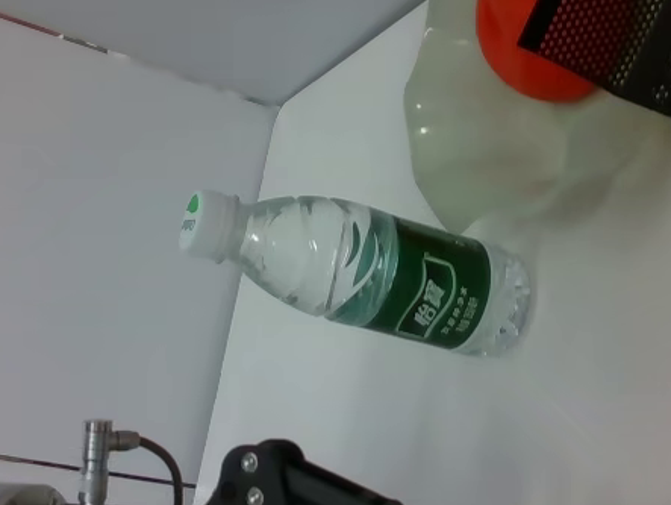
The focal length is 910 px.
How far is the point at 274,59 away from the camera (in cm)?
85.8

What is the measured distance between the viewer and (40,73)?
2.894 feet

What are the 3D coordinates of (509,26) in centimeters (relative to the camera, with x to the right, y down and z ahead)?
(8.4, -10.9, 44.6)

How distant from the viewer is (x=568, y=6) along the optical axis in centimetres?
32.5

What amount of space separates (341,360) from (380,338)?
0.190 feet

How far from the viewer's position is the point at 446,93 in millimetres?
520

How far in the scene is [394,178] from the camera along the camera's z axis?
660 mm

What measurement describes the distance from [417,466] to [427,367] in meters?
0.058

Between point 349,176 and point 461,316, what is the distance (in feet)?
1.009

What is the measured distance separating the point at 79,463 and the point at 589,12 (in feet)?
2.288

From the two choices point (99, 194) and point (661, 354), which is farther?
point (99, 194)

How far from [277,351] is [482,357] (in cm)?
32.1

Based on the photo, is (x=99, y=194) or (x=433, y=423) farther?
(x=99, y=194)

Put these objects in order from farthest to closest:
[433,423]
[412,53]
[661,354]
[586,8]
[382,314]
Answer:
[412,53]
[433,423]
[382,314]
[661,354]
[586,8]

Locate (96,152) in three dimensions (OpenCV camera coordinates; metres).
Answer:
(-0.235, -0.098, 0.899)

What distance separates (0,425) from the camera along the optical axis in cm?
84.4

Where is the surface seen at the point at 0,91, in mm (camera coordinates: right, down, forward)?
(-316, -152, 867)

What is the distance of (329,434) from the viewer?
649mm

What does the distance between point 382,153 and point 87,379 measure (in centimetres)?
38.7

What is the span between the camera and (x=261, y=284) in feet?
1.448

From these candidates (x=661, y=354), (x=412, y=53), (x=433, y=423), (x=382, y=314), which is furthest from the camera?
(x=412, y=53)

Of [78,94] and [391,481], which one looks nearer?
[391,481]

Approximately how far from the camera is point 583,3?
1.066 feet
